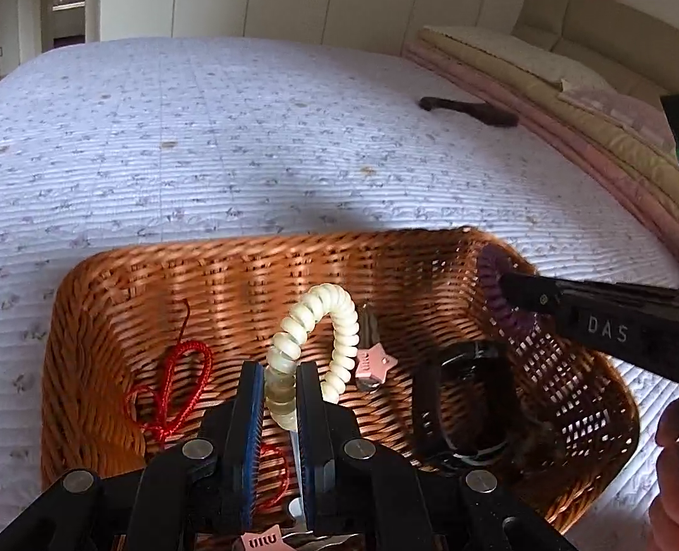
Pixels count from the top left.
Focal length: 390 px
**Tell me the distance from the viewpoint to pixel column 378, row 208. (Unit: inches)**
15.2 in

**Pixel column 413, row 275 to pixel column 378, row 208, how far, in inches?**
5.8 in

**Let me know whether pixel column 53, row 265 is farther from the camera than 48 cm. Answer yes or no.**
no

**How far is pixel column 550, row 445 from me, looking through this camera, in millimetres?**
195 mm

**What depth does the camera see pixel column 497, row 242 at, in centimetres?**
27.2 cm

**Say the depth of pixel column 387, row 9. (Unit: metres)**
1.754 m

